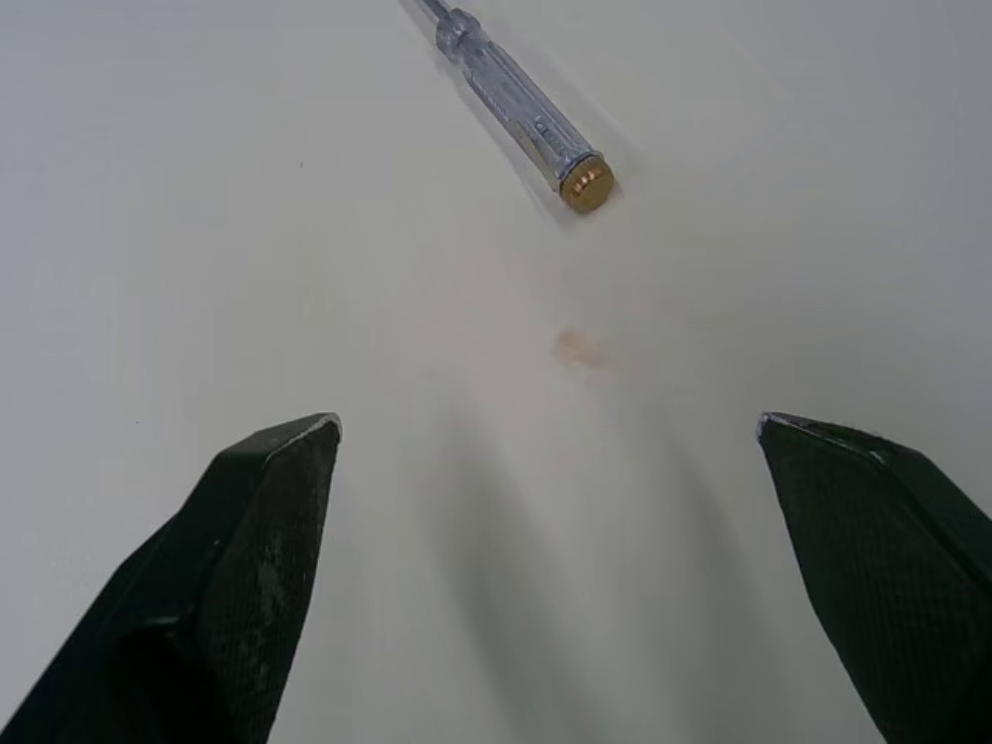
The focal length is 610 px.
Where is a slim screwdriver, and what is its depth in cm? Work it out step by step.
Pixel: (520, 112)
Edges: (492, 114), (531, 79)
Span in pixels = √((531 - 492)² + (114 - 79)²) = 52 px
Real span ≈ 1.4 cm
Distance from the camera = focal length · real span / span in pixels = 610 · 1.4 / 52 = 16.4 cm
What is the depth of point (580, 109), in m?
0.157
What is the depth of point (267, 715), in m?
0.070
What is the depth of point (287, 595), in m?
0.076
